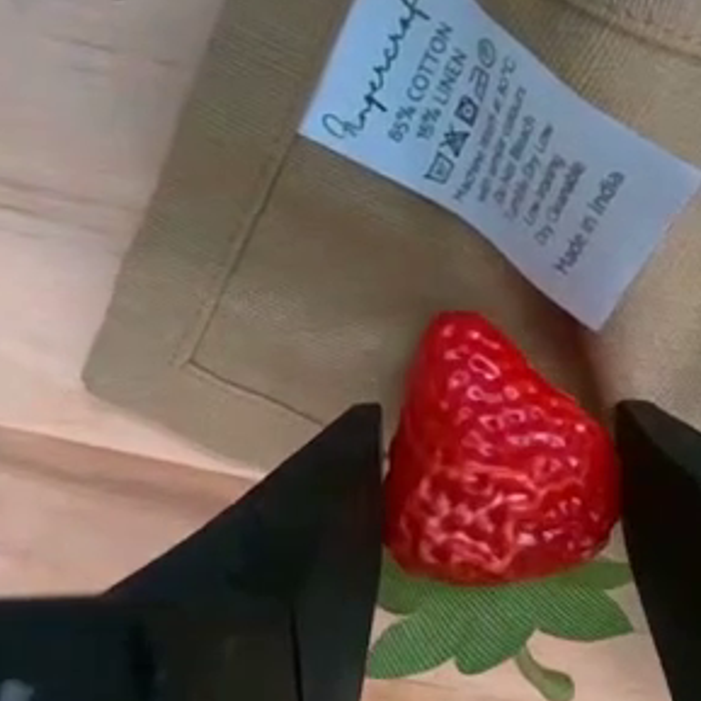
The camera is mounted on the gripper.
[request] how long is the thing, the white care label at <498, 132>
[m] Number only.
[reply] 0.044
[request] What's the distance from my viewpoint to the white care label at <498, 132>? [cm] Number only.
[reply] 9.2
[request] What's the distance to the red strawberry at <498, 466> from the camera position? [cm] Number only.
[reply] 9.1
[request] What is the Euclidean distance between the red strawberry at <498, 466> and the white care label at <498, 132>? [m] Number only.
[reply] 0.039
